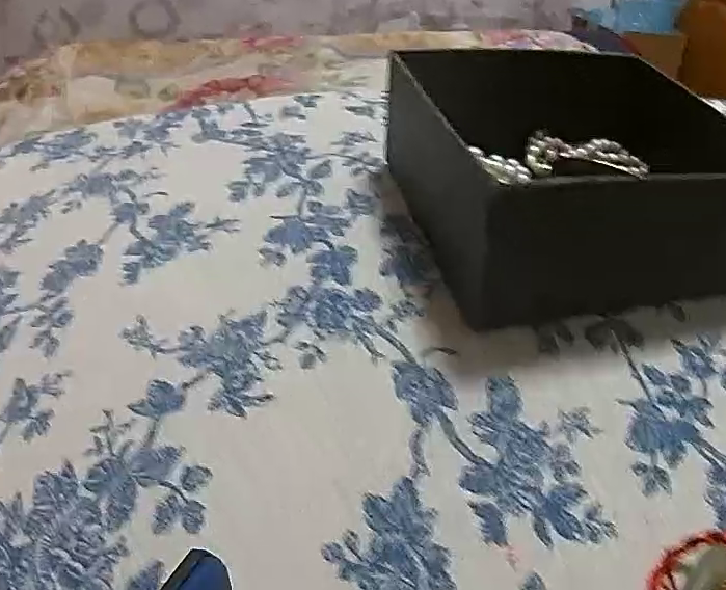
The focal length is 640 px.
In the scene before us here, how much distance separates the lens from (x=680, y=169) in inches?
10.37

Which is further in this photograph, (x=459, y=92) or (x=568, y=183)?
(x=459, y=92)

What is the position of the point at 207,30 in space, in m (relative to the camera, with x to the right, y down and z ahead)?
(-0.536, -0.863, 1.933)

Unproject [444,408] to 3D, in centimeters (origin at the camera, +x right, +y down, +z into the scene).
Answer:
(2.4, 3.3, 18.5)

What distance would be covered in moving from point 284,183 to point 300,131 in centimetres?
5.7

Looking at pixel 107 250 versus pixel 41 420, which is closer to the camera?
pixel 41 420

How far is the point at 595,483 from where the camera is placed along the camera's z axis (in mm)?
163

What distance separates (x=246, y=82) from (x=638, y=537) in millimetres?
1153

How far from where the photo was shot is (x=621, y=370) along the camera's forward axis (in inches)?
7.72

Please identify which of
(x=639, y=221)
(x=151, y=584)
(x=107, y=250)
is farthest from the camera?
(x=107, y=250)

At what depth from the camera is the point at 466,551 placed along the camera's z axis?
0.487ft

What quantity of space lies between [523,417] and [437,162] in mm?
93

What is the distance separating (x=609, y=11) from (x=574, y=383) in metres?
1.910

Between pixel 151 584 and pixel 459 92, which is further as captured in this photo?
pixel 459 92

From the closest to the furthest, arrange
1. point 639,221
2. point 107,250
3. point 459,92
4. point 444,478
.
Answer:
point 444,478
point 639,221
point 107,250
point 459,92

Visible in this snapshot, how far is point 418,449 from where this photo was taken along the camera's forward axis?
17.4 centimetres

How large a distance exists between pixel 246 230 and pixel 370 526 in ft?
0.474

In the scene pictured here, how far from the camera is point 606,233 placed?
0.191 m

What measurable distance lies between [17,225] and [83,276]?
0.227 feet

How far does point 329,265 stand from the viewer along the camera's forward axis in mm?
240

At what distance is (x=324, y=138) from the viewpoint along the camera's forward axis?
326 millimetres

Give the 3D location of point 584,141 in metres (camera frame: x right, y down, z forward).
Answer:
(0.111, -0.081, 0.310)

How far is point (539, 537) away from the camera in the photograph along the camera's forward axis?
150 mm
